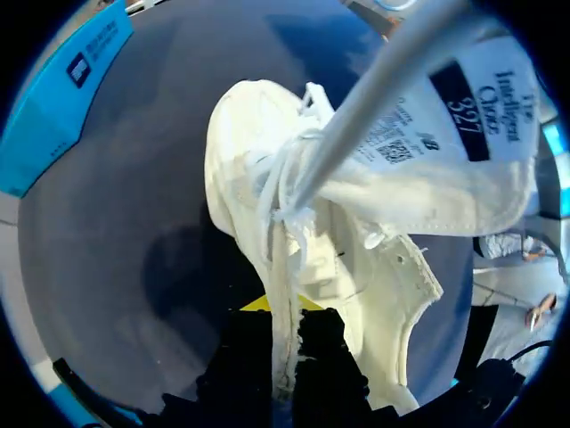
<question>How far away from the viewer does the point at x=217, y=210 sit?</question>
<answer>144 millimeters.</answer>
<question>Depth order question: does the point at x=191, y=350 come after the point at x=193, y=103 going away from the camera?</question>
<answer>No.</answer>
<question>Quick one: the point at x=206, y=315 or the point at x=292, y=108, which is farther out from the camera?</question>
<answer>The point at x=292, y=108.</answer>
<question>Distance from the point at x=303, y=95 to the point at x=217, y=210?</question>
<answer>165 millimeters.</answer>
